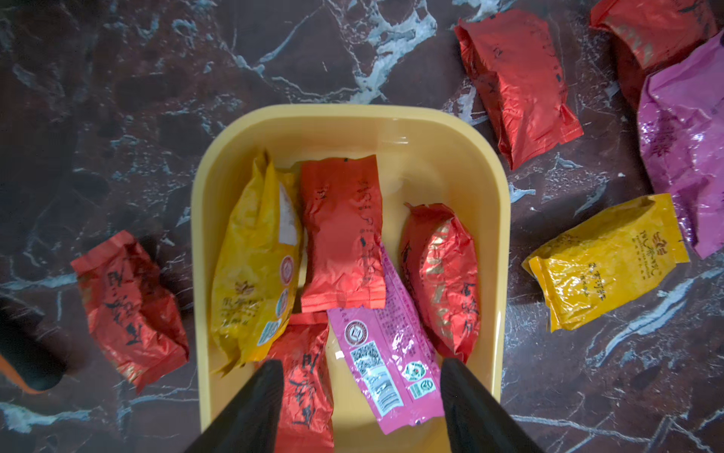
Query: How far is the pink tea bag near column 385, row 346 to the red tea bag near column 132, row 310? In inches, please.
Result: 6.4 inches.
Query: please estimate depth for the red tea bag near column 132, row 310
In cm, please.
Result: 16.1 centimetres.
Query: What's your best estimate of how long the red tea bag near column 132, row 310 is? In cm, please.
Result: 9.7 centimetres.
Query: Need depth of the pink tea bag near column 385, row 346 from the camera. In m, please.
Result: 0.162 metres.
